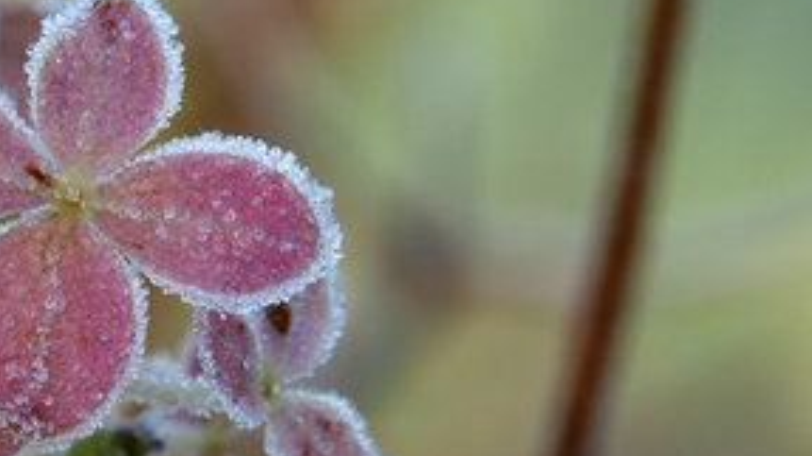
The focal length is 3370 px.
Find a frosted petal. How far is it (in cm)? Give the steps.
Position in the image: (222, 222)
Edge pixels: (97, 196), (338, 247)
Apparent size = √((338 − 97)² + (247 − 196)²) = 246 px
Physical size ≈ 1.5 cm
Depth = focal length × physical size ÷ apparent size = 3370 × 1.5 ÷ 246 = 20.5 cm
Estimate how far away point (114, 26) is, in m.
0.204
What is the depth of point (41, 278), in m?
0.200
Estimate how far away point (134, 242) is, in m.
0.202
